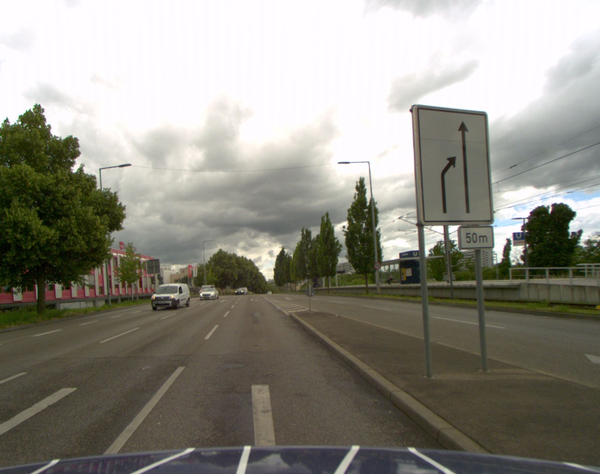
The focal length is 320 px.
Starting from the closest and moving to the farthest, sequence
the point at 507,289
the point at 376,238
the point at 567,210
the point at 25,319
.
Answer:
1. the point at 25,319
2. the point at 507,289
3. the point at 376,238
4. the point at 567,210

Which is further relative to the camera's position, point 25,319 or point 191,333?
point 25,319

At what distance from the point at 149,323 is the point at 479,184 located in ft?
42.5

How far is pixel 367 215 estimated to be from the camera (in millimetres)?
30451

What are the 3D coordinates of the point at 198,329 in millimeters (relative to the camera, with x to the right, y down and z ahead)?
(-3697, 3345, 10854)

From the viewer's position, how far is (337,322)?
11.0m

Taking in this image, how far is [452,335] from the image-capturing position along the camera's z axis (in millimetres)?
9287

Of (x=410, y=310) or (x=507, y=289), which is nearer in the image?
(x=410, y=310)

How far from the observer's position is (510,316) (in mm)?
13186

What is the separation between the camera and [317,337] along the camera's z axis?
27.3 ft

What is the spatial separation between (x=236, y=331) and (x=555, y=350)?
26.3 ft

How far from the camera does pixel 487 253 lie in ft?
16.4

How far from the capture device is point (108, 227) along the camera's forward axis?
19.8 metres

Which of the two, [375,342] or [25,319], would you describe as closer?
[375,342]

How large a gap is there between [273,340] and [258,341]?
447 mm

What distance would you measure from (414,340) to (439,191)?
4.49 metres

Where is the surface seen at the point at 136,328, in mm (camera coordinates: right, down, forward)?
(-6517, 3577, 11513)

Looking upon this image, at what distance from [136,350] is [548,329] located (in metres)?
11.4

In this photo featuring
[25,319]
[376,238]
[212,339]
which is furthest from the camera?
[376,238]

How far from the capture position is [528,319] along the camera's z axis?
12179 millimetres

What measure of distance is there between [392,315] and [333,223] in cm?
2784

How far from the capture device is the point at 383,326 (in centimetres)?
1087

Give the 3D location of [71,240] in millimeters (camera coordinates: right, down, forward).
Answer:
(-11978, 87, 15200)
